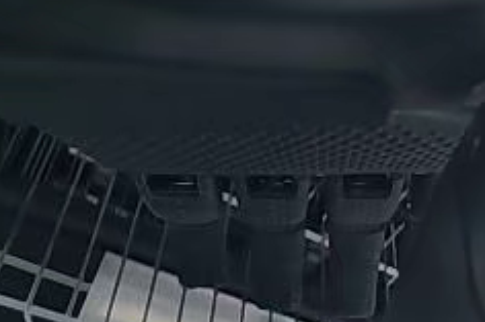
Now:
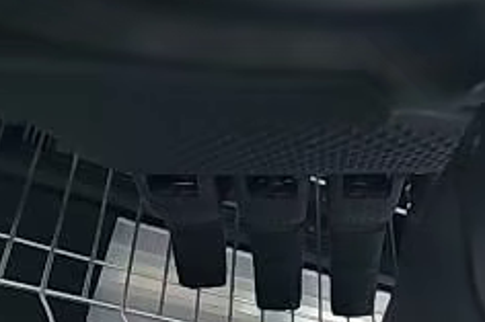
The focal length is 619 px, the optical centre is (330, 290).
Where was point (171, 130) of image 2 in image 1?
on the gripper
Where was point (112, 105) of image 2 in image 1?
on the gripper
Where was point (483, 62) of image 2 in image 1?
on the gripper
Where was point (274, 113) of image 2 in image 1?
on the gripper
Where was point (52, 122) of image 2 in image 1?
on the gripper
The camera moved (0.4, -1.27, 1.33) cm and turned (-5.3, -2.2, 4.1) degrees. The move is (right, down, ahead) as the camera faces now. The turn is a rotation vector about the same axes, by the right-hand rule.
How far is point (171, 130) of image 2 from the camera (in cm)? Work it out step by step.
In image 1: it moves with the camera, so can't triangulate
Estimated depth ≈ 6.8 cm
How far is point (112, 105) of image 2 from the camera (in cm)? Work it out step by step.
In image 1: it moves with the camera, so can't triangulate
Estimated depth ≈ 6.2 cm
